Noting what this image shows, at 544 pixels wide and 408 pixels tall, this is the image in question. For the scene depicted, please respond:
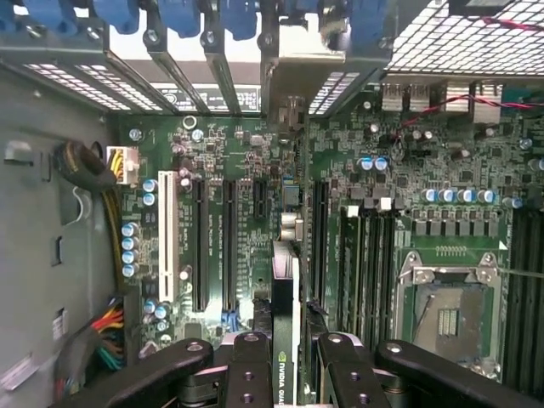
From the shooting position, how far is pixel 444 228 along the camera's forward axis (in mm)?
230

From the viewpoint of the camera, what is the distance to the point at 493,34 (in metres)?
0.140

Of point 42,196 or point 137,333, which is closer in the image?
point 42,196

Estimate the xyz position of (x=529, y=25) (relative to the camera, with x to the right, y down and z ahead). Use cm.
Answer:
(10.4, -7.3, 13.3)

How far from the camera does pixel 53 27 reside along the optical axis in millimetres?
109

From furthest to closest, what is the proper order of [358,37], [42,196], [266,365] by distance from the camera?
[42,196]
[358,37]
[266,365]

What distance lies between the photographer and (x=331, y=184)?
0.757 feet

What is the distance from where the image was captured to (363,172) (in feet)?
0.758

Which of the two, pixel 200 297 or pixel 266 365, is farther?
pixel 200 297

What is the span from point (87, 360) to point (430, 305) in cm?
22.0

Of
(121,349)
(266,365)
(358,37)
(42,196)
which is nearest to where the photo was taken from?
(266,365)

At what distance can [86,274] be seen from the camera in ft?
0.648

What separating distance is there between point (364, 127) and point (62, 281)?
8.07 inches

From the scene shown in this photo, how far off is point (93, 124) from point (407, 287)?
9.21 inches

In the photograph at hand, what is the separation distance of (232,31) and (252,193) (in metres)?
0.125

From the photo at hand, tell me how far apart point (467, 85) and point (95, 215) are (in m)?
0.243

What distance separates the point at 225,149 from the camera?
0.746 ft

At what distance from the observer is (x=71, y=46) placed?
0.116 m

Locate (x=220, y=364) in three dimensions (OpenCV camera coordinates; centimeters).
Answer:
(-1.5, 4.6, 9.8)

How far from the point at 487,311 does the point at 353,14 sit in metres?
0.231

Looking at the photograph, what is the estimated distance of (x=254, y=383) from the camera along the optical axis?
0.080m

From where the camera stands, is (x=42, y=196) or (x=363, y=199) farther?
(x=363, y=199)

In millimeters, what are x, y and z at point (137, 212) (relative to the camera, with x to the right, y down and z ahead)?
(-91, 3, 227)
